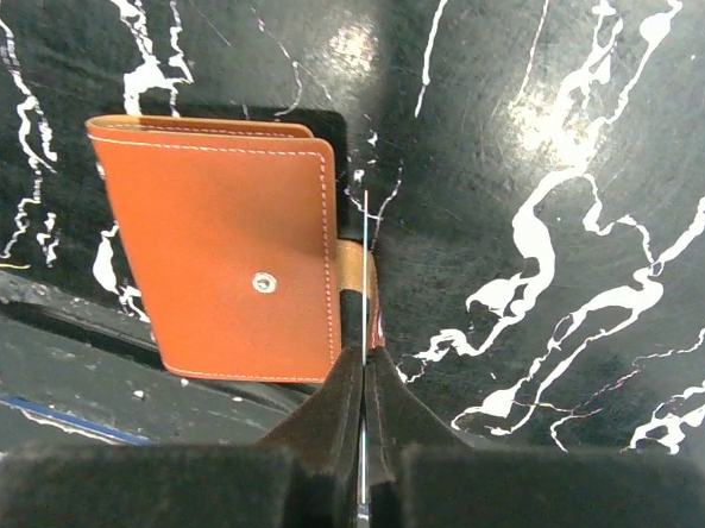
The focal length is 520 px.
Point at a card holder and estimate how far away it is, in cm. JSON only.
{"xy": [220, 184], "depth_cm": 16.0}
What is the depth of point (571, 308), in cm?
19.6
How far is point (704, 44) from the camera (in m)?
0.138
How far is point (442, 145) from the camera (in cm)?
16.4
